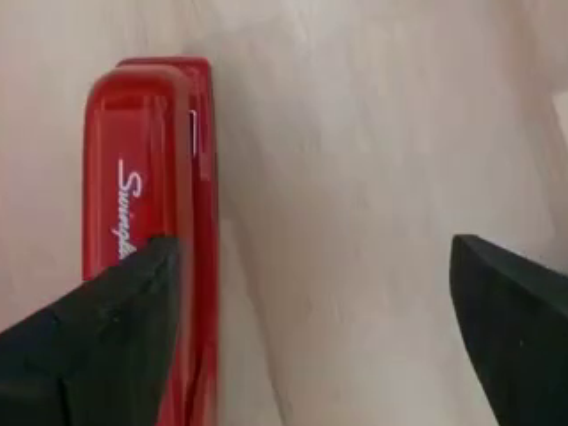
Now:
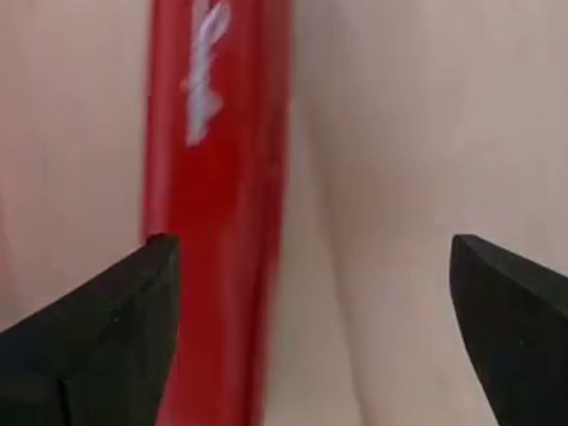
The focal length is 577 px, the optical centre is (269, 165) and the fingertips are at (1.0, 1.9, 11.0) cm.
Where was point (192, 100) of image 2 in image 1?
[120, 244]
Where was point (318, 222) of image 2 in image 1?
[252, 326]
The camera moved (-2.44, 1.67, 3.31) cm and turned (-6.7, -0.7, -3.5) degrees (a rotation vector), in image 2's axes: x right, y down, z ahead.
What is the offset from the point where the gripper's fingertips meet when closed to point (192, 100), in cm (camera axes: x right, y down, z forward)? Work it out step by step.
Match in image 1: (120, 244)
Lens distortion: small
Without the rotation = (120, 244) rotated by (6.7, 0.7, 3.5) degrees = (126, 167)
Parallax in y = 167 - 100 = 67 px
Pixels from centre = 167 - 165 = 2 px
Depth = (focal length * move down - pixels from centre * move ahead) / parallax = (577 * 1.67 - 2 * 3.31) / 67 = (963.59 - 6.62) / 67 = 956.97 / 67 = 14.3 cm
Right of the camera = (x - centre x) * depth / focal length = (192 - 269) * 14.3 / 577 = -1.9 cm
Down from the camera = (y - centre y) * depth / focal length = (100 - 165) * 14.3 / 577 = -1.6 cm
From the fingertips = (right, down, depth) - fingertips = (-1.9, -1.6, 14.3) - (1.0, 1.9, 11.0) = (-2.9, -3.5, 3.3) cm
Between the fingers? no
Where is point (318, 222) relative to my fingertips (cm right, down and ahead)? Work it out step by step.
Match in image 1: (252, 326)
Lens distortion: small
Without the rotation = (252, 326) rotated by (6.7, 0.7, 3.5) degrees = (252, 254)
Parallax in x = 252 - 318 = -66 px
Pixels from centre = 252 - 269 = -17 px
Depth = (focal length * move right - pixels from centre * move ahead) / parallax = (577 * (-2.44) - (-17) * 3.31) / (-66) = (-1407.88 - (-56.27)) / (-66) = -1351.61 / (-66) = 20.5 cm
Right of the camera = (x - centre x) * depth / focal length = (318 - 269) * 20.5 / 577 = 1.7 cm
Down from the camera = (y - centre y) * depth / focal length = (222 - 165) * 20.5 / 577 = 2.0 cm
From the fingertips = (right, down, depth) - fingertips = (1.7, 2.0, 20.5) - (1.0, 1.9, 11.0) = (0.7, 0.1, 9.5) cm
Between the fingers? no
